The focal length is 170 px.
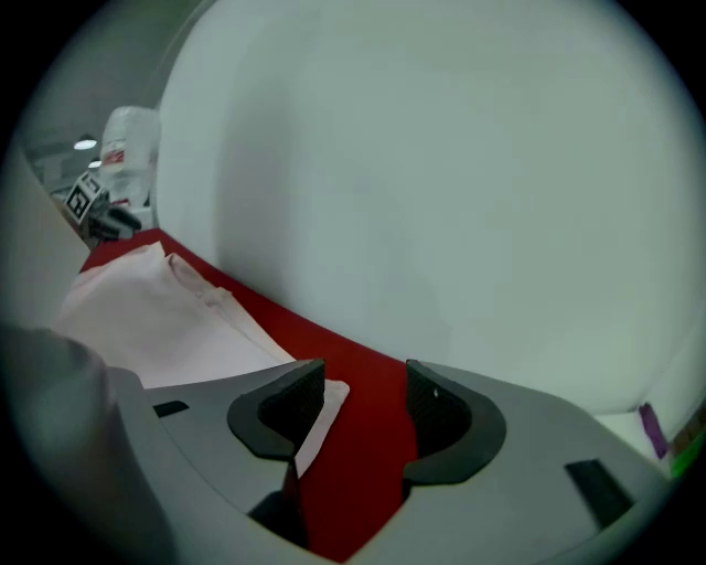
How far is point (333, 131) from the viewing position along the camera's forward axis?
0.137 metres

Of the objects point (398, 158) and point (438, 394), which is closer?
point (438, 394)

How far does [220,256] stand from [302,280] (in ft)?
0.732

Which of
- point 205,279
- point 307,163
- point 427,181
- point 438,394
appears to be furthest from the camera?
point 205,279

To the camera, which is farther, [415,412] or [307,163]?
[307,163]

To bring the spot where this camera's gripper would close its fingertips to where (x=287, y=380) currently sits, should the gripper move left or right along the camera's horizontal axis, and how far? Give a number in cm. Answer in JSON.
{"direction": "left", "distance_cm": 2.6}

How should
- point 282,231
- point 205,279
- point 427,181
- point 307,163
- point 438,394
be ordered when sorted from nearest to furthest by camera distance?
point 438,394 → point 427,181 → point 307,163 → point 282,231 → point 205,279

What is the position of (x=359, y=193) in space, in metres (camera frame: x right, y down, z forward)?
(-0.001, -0.084, 0.151)

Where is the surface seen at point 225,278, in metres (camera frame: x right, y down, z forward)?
(-0.258, -0.003, 0.270)

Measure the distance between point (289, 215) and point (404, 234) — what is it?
0.450 feet

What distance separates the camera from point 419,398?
7.7 centimetres

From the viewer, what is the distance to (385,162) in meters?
0.133

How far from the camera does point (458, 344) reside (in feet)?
0.529

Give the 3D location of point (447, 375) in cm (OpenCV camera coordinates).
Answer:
(4.3, 4.7, 7.0)

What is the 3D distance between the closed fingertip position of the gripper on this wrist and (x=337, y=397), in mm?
67

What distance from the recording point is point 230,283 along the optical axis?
0.263 meters

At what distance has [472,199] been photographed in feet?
0.387

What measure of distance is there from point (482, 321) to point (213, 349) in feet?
0.921

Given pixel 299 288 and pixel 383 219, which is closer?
pixel 383 219

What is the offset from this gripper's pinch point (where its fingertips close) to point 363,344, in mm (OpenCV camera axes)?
(12, 30, 99)

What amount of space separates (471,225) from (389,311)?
0.384 ft

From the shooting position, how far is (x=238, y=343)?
0.151m

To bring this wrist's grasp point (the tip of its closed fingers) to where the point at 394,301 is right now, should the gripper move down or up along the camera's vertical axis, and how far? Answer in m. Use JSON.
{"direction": "up", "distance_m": 0.030}

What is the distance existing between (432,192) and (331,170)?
0.102 meters

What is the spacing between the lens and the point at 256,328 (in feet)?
0.578

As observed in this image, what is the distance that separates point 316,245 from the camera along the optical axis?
18.6 cm

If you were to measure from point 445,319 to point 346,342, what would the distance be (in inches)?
4.79
